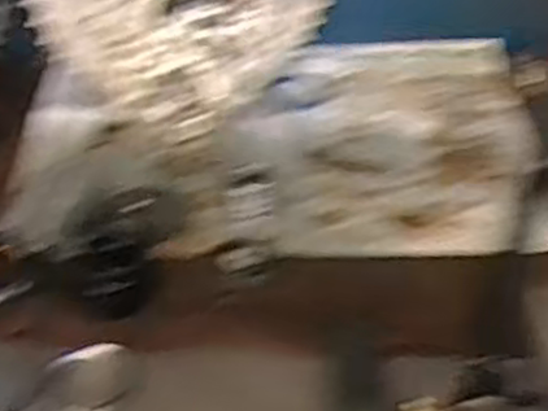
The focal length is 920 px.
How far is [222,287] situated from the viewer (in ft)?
1.457

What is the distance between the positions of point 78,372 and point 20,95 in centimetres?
24.5

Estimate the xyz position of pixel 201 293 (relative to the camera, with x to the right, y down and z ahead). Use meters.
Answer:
(-0.034, 0.042, 0.439)

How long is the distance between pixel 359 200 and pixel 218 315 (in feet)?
0.374

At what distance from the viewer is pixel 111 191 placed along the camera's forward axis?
1.668ft

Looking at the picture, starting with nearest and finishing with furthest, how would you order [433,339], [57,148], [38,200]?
[433,339]
[38,200]
[57,148]

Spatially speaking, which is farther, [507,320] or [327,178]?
[327,178]

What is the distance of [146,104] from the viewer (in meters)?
0.550

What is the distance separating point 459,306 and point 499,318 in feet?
0.064

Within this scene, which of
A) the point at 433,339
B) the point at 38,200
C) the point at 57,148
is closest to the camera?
the point at 433,339

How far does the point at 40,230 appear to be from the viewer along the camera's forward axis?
0.469 meters

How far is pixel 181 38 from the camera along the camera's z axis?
0.540 m

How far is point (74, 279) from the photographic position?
17.11 inches

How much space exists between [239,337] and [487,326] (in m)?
0.116

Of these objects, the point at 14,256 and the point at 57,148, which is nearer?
the point at 14,256

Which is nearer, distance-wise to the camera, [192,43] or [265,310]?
[265,310]

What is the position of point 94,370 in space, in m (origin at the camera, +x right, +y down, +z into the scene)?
(-0.078, 0.071, 0.402)

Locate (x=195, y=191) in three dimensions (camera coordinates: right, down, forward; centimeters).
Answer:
(-4.3, -0.8, 50.4)

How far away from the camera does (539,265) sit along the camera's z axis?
45.3cm

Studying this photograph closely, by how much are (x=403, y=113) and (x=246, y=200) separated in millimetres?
129

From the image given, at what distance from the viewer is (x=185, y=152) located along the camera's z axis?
55.0 cm

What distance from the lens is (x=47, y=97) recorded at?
1.945 feet

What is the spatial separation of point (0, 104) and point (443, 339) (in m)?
0.314
